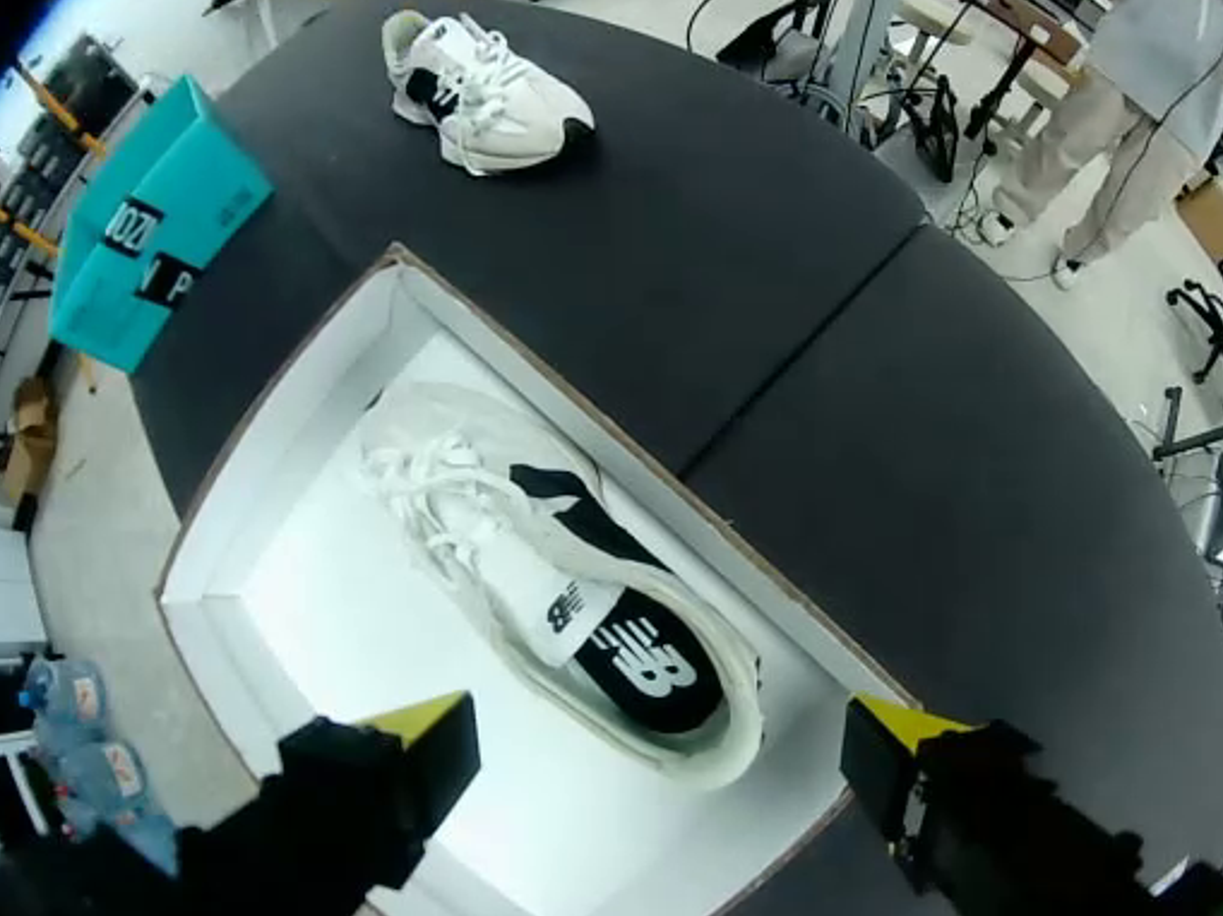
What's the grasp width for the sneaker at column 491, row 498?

0.083 metres.

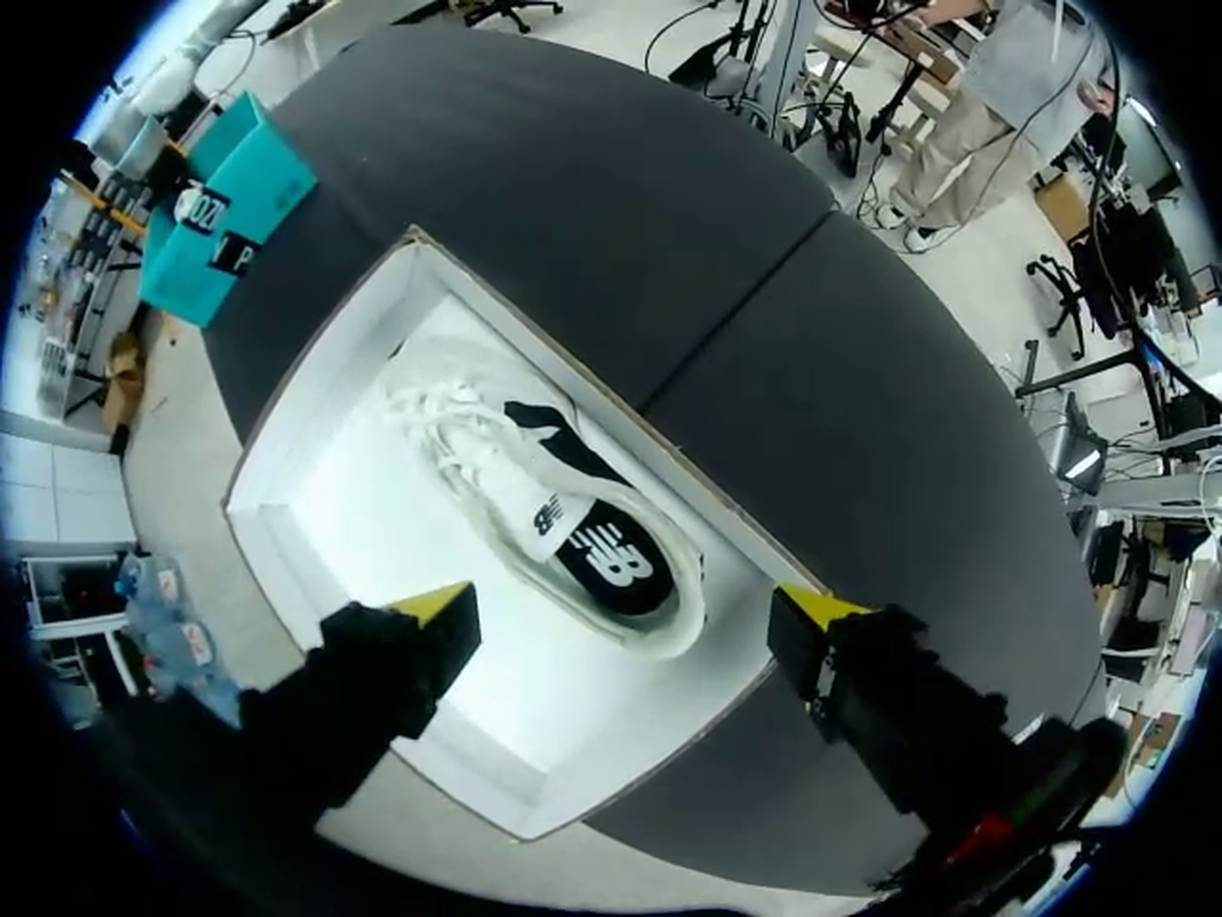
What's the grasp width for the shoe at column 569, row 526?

0.082 metres.

